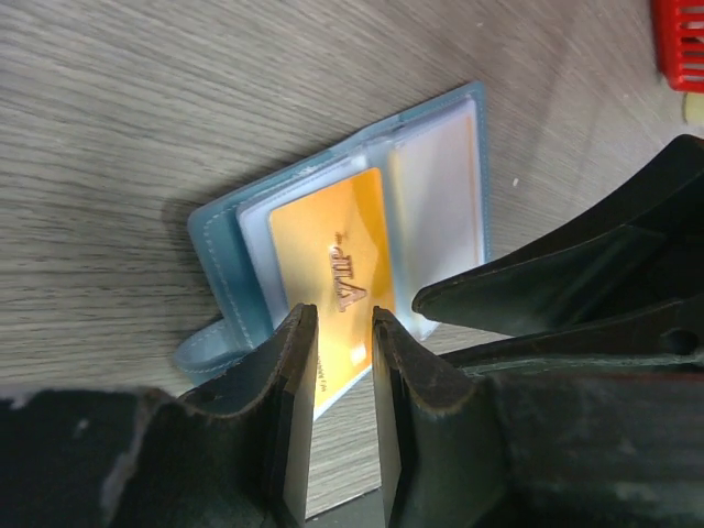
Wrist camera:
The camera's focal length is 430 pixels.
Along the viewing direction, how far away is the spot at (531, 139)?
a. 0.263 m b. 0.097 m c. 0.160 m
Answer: a.
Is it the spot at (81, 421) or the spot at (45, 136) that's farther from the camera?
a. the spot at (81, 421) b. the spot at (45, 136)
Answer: b.
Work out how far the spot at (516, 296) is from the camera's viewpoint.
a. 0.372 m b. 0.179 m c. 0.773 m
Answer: b.
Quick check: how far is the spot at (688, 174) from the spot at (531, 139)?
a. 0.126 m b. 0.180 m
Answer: a.
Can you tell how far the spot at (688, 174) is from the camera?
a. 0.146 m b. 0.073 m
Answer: a.
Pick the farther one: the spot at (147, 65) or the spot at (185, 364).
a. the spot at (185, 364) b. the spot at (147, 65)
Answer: a.
